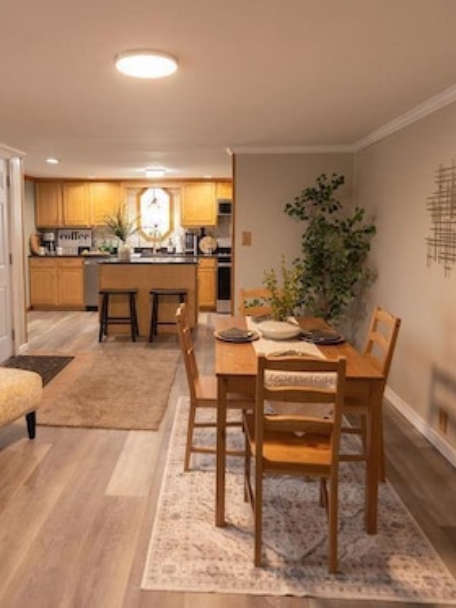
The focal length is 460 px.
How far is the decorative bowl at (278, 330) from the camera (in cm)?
263.9
